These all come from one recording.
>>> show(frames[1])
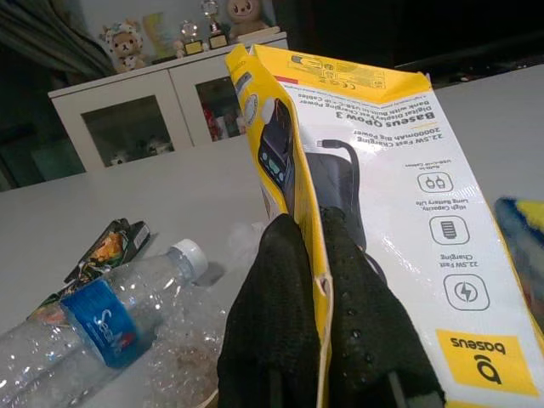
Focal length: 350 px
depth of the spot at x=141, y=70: 1006 millimetres.
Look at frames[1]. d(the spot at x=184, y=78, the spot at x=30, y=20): 643 millimetres.
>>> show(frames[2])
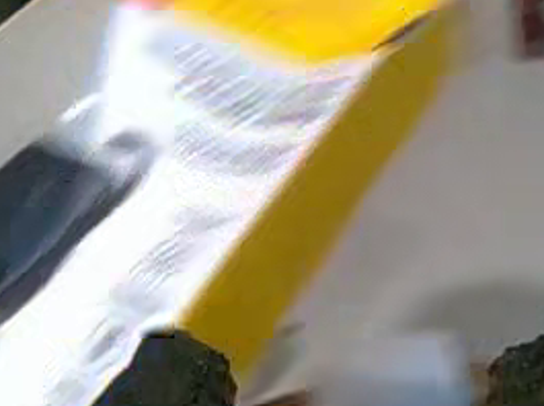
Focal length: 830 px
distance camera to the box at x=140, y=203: 211 millimetres.
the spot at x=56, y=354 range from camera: 188 millimetres.
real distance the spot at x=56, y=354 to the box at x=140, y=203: 44 millimetres.
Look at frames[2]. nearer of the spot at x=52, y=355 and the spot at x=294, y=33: The spot at x=52, y=355.
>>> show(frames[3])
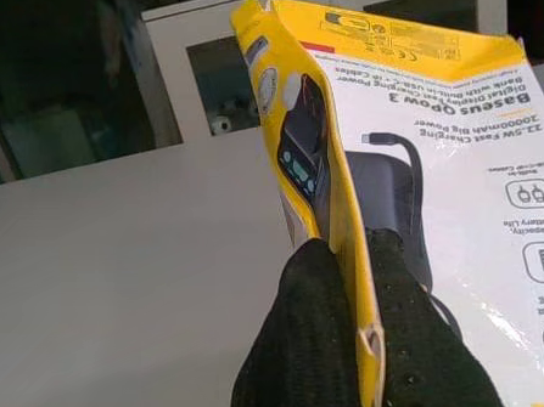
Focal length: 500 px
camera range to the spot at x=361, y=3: 1002 millimetres.
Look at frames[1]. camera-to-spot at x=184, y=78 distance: 1027 millimetres.
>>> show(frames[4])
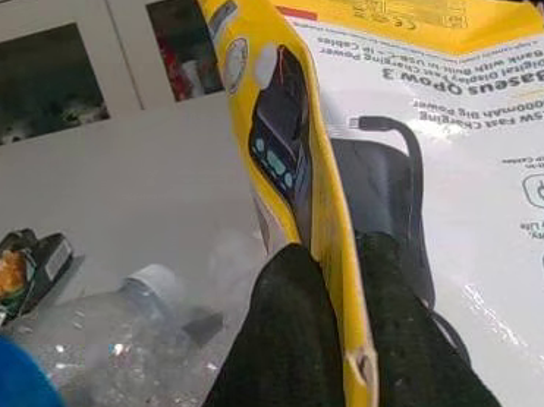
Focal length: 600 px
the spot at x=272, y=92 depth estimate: 122 millimetres.
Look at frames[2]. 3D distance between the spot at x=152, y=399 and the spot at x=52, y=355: 117 millimetres.
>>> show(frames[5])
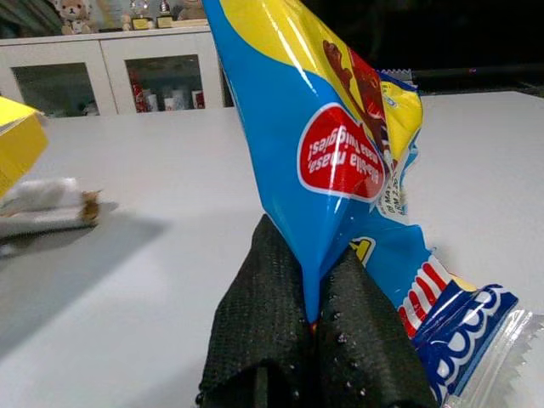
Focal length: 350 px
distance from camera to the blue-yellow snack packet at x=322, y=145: 77 millimetres.
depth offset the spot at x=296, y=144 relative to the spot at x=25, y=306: -139 millimetres.
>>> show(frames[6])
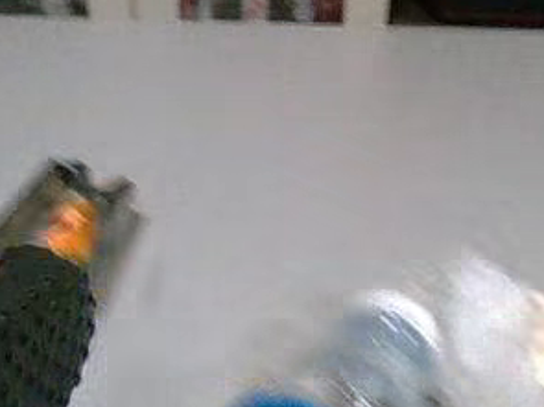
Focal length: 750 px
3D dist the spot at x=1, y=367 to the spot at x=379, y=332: 143 millimetres.
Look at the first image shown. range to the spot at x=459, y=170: 138 millimetres.
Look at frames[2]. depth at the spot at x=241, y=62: 231 millimetres.
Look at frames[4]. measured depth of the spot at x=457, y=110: 151 millimetres.
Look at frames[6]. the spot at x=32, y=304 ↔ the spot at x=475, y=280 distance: 162 millimetres.
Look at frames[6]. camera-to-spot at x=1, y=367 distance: 74 millimetres.
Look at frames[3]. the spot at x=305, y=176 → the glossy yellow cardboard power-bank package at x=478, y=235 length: 50 millimetres.
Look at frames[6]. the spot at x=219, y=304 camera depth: 274 millimetres.
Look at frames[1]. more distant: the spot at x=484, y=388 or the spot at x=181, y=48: The spot at x=181, y=48.
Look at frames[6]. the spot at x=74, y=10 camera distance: 1112 millimetres.
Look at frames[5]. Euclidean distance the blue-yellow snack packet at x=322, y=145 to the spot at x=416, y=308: 86 millimetres.
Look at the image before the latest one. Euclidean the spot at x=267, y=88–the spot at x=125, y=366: 159 millimetres.
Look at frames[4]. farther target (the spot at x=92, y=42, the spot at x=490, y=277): The spot at x=92, y=42.
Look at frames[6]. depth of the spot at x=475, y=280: 219 millimetres.
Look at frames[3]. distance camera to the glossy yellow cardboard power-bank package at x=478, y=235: 128 millimetres.
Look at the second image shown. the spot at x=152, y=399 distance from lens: 79 millimetres.
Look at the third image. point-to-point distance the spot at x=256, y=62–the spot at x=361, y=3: 948 millimetres.
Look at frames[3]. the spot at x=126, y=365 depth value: 273 millimetres.
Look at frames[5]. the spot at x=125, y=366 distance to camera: 173 millimetres.
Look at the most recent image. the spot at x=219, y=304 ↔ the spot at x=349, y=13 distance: 884 millimetres.
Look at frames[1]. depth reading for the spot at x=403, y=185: 137 millimetres.
